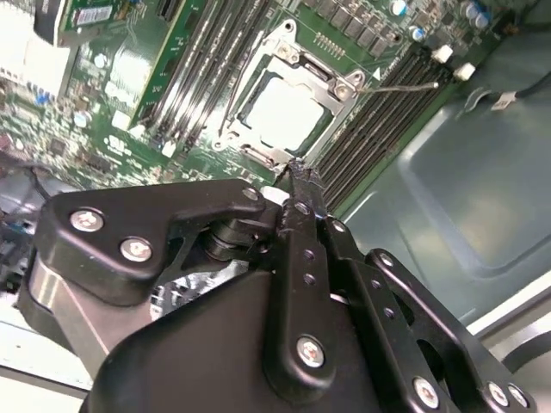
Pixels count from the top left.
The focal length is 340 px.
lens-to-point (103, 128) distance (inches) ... 10
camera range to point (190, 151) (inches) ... 10
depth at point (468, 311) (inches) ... 6
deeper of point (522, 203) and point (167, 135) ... point (167, 135)
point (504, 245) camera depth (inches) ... 6
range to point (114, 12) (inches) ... 7
